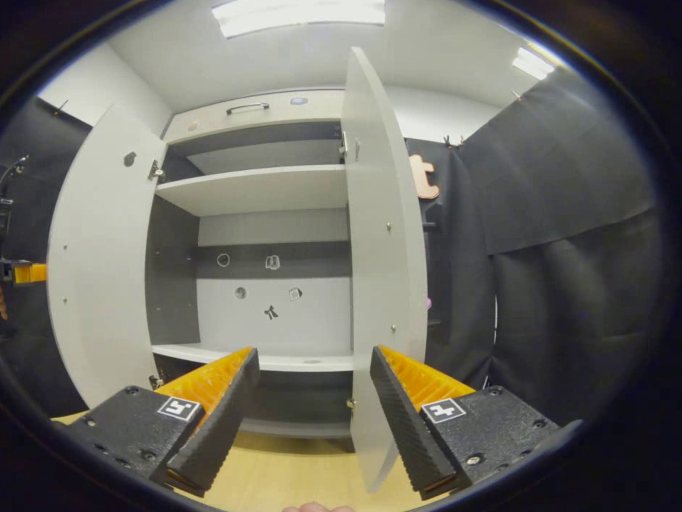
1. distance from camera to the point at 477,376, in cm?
approximately 93.7 cm
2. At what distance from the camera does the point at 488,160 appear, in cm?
approximately 92.9 cm
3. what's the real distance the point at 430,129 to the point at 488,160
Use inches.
approximately 19.4 in
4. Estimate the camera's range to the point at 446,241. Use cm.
approximately 103.1 cm
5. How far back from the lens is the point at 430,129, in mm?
approximately 1212 mm
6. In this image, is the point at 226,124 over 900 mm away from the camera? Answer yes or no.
no
